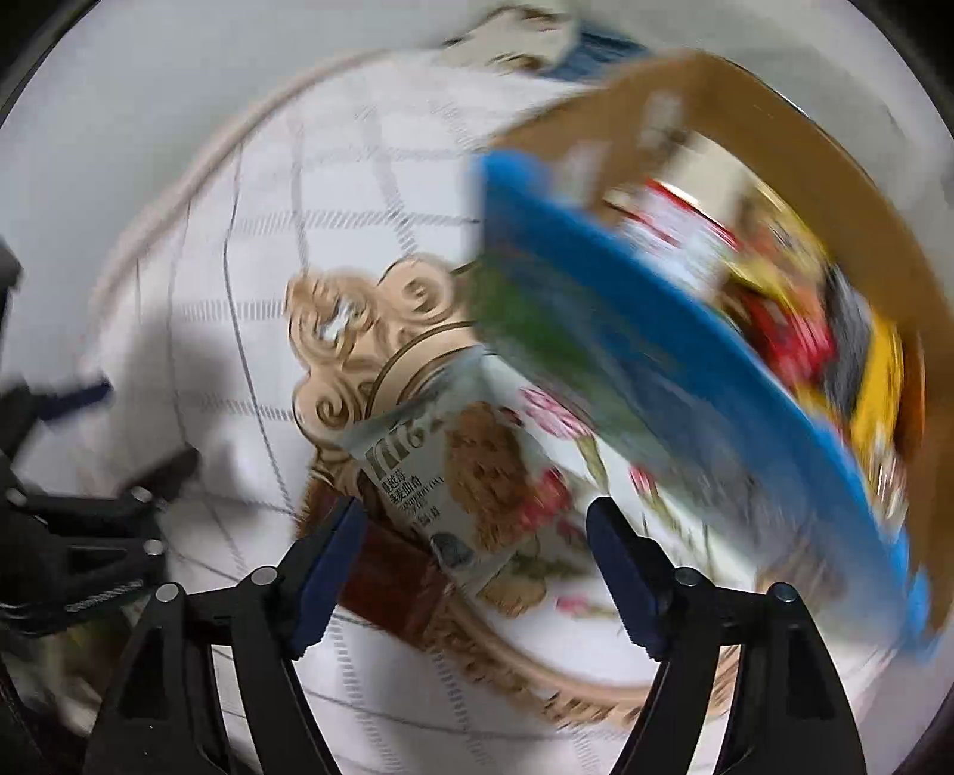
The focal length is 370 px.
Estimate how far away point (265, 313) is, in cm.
17.6
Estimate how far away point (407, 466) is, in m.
0.162
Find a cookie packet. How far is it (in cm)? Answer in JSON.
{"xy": [465, 480], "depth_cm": 16.0}
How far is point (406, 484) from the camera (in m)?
0.161
